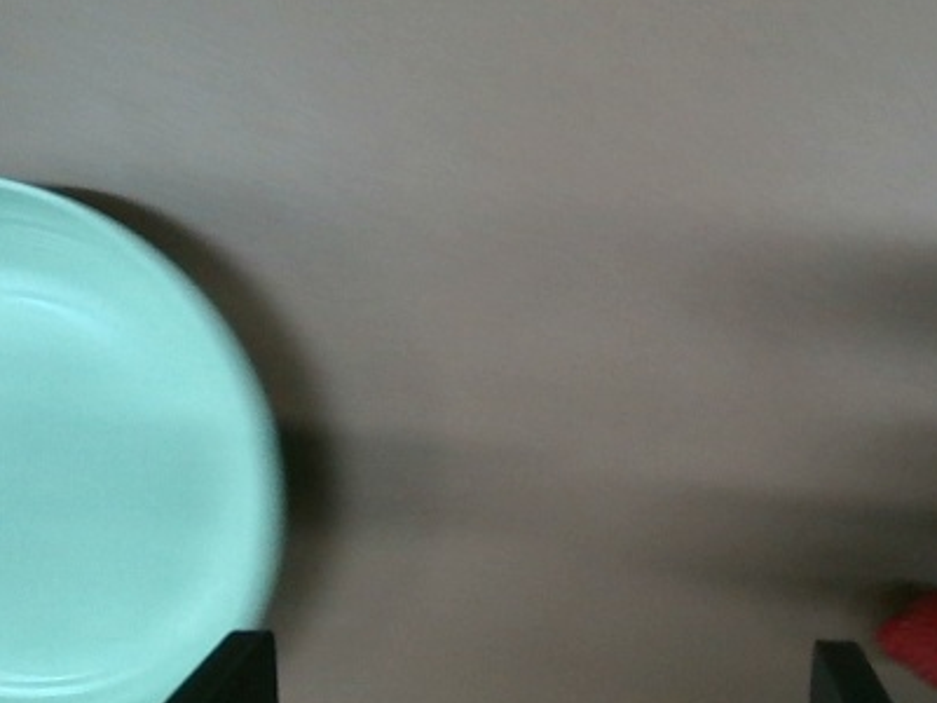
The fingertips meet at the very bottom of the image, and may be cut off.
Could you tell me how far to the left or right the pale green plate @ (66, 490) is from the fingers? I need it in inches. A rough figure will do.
7 inches to the left
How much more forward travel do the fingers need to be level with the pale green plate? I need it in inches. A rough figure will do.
6 inches
